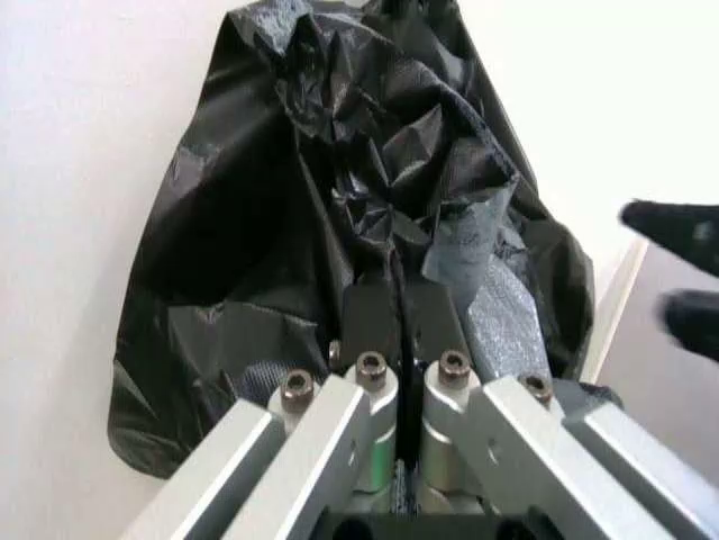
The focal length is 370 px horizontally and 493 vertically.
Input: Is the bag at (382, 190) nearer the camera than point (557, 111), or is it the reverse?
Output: bag at (382, 190)
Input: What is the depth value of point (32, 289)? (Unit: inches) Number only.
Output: 9.4
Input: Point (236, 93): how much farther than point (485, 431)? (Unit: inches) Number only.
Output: 3.3
